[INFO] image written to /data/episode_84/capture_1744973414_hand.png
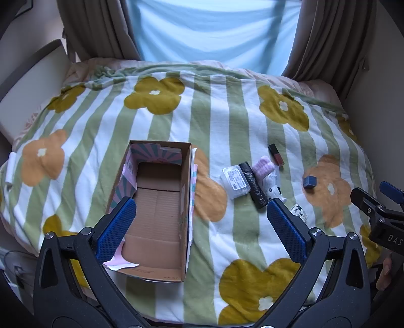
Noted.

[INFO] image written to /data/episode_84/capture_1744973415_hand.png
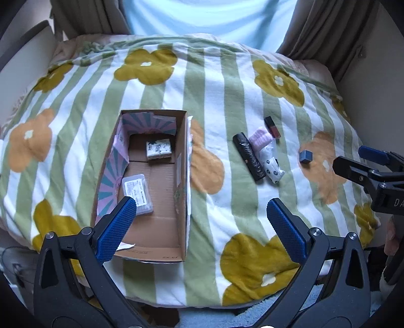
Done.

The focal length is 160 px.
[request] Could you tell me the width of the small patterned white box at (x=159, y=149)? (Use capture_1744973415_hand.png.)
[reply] Best guess: 6.6 cm.
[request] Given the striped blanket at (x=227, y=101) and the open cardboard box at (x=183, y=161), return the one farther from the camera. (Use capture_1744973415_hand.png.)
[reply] The striped blanket sits farther back.
